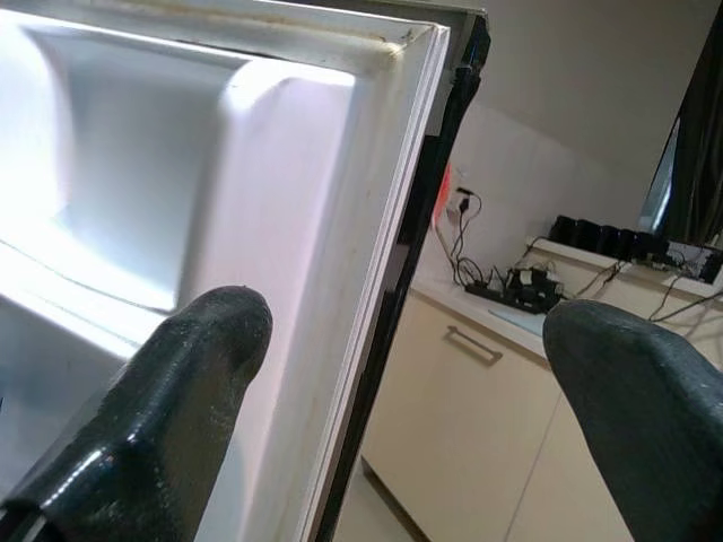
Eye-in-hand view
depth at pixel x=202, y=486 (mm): 73
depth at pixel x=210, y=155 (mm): 167
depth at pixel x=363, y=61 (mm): 188
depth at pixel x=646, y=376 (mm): 71
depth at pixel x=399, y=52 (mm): 173
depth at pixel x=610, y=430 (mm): 80
